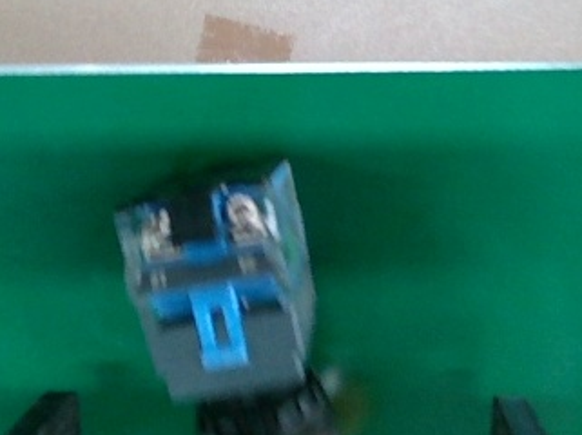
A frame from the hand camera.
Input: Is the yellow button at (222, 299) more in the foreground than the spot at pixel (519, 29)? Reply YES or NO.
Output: YES
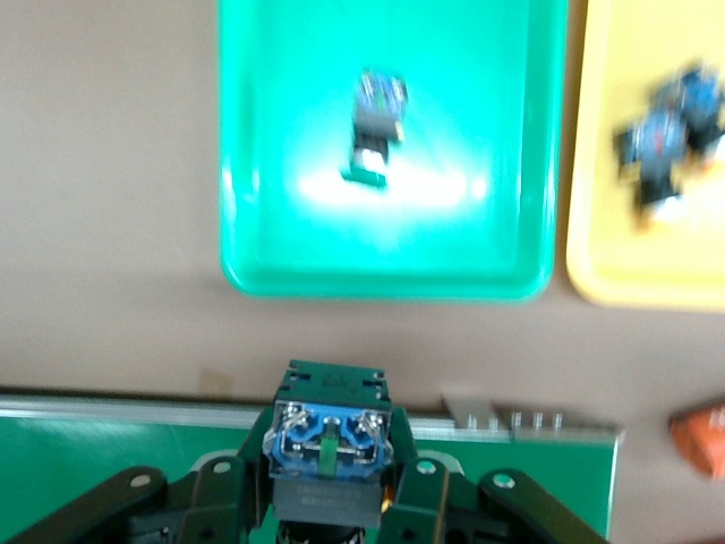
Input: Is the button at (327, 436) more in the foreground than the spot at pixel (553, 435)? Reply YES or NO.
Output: YES
